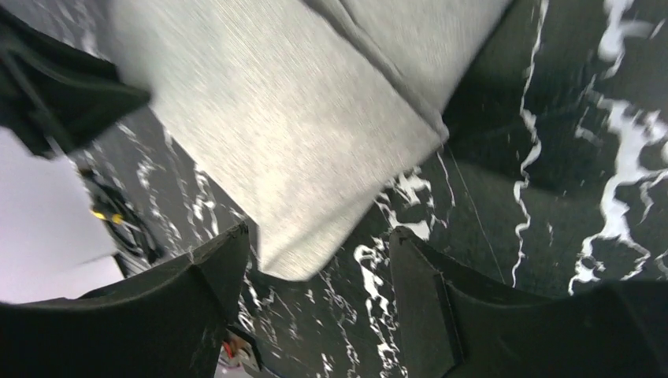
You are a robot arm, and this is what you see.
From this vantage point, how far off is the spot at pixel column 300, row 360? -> Roughly 41.0 centimeters.
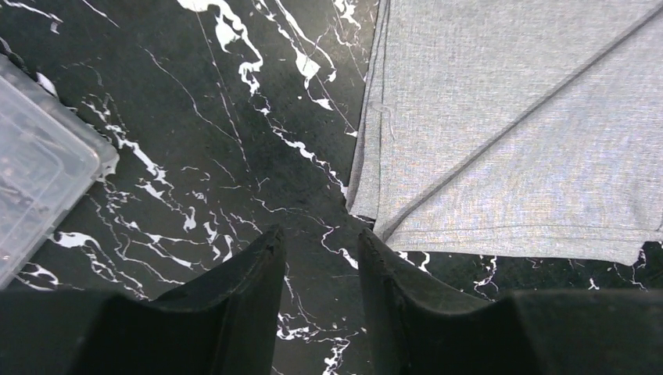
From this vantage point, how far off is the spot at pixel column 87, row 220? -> Roughly 28.1 centimeters.
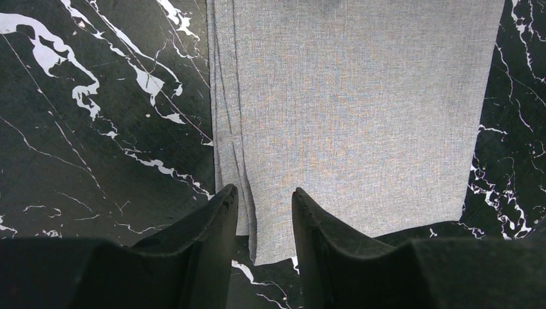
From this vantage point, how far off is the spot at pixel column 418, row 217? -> Roughly 26.6 centimeters.
